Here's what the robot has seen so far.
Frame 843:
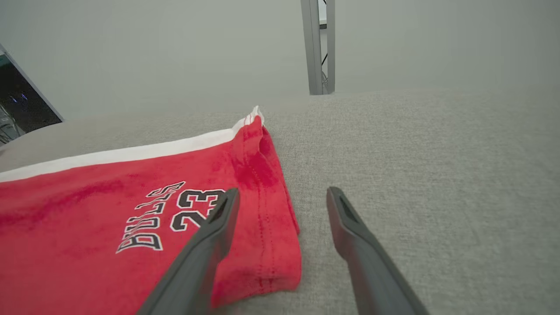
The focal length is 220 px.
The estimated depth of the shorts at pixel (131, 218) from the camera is 13.7 cm.
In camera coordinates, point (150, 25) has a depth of 53.1 cm.
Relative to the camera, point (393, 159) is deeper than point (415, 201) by 2.9 cm.
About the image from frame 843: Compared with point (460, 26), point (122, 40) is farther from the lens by 15.6 cm.
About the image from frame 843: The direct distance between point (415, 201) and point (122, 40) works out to 77.5 cm.
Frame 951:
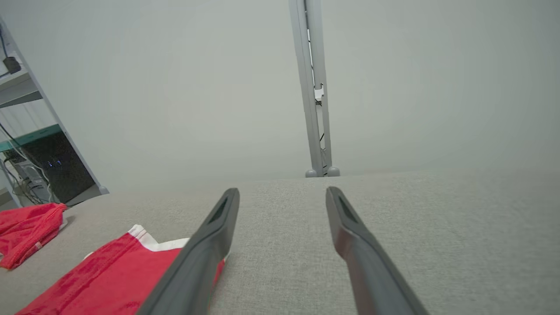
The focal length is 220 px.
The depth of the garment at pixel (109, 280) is 21.0 cm.
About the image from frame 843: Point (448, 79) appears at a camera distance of 48.3 cm.
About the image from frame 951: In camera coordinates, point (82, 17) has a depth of 62.2 cm.
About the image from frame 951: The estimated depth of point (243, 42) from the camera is 58.1 cm.
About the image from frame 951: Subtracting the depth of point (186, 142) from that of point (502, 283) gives -59.2 cm.
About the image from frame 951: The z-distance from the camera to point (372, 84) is 56.9 cm.
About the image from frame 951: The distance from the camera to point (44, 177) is 139.0 cm.
